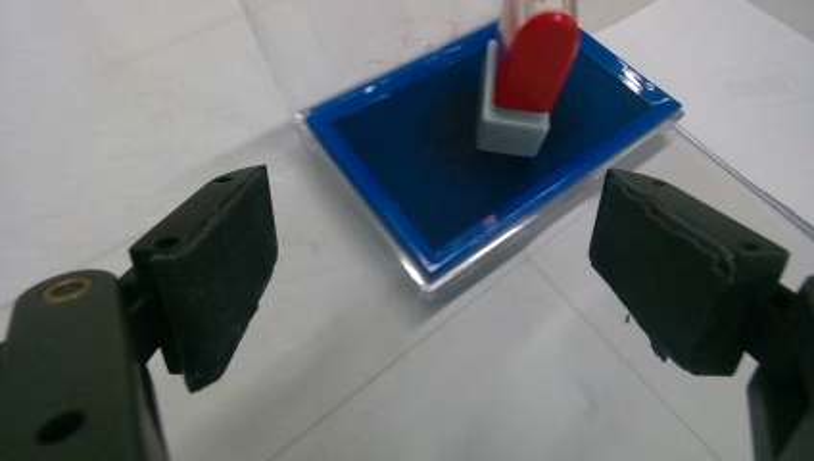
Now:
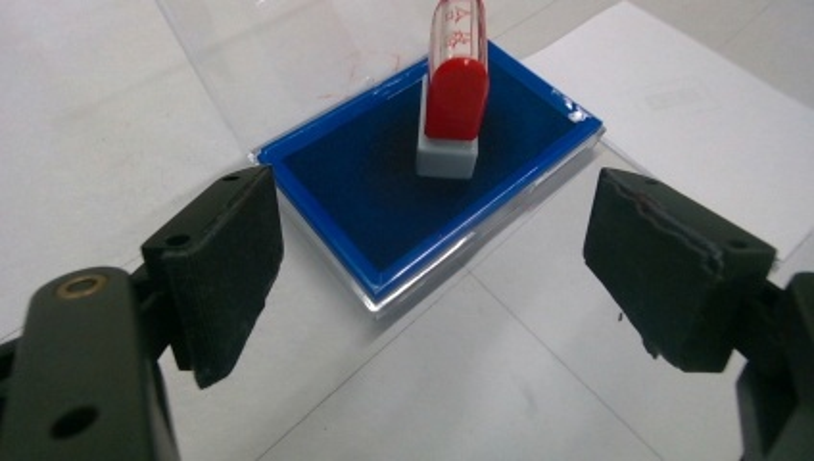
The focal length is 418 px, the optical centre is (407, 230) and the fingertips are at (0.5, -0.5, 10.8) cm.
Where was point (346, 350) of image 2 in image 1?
[393, 331]
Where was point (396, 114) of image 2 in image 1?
[455, 83]
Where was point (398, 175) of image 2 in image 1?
[456, 148]
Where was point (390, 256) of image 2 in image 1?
[447, 234]
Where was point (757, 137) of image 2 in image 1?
out of view
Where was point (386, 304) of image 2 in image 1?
[439, 285]
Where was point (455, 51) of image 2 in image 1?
[545, 5]
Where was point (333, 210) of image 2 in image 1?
[385, 180]
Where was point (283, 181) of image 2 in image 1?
[332, 145]
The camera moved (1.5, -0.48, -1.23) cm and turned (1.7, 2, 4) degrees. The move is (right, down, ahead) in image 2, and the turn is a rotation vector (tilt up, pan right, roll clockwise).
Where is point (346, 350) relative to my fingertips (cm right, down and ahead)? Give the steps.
Match in image 1: (393, 331)
Lens distortion: small
Without the rotation = (393, 331) rotated by (-1.7, -2, -4) degrees = (386, 346)
Parallax in x = 386 - 346 = 40 px
Pixels from centre = 386 - 407 = -21 px
Depth = (focal length × move right - pixels from centre × move ahead) / parallax = (418 × 1.5 - (-21) × (-1.23)) / 40 = (627 - 25.83) / 40 = 601.17 / 40 = 15.0 cm
Right of the camera = (x - centre x) × depth / focal length = (346 - 407) × 15.0 / 418 = -2.2 cm
Down from the camera = (y - centre y) × depth / focal length = (350 - 230) × 15.0 / 418 = 4.3 cm
Offset = (right, down, depth) - fingertips = (-2.2, 4.3, 15.0) - (0.5, -0.5, 10.8) = (-2.7, 4.8, 4.2) cm
Between the fingers? no
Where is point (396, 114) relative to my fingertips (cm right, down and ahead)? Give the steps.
Match in image 1: (455, 83)
Lens distortion: small
Without the rotation = (455, 83) rotated by (-1.7, -2, -4) degrees = (430, 95)
Parallax in x = 430 - 396 = 34 px
Pixels from centre = 430 - 407 = 23 px
Depth = (focal length × move right - pixels from centre × move ahead) / parallax = (418 × 1.5 - 23 × (-1.23)) / 34 = (627 - (-28.29)) / 34 = 655.29 / 34 = 19.3 cm
Right of the camera = (x - centre x) × depth / focal length = (396 - 407) × 19.3 / 418 = -0.5 cm
Down from the camera = (y - centre y) × depth / focal length = (114 - 230) × 19.3 / 418 = -5.4 cm
Offset = (right, down, depth) - fingertips = (-0.5, -5.4, 19.3) - (0.5, -0.5, 10.8) = (-1.0, -4.9, 8.5) cm
Between the fingers? no
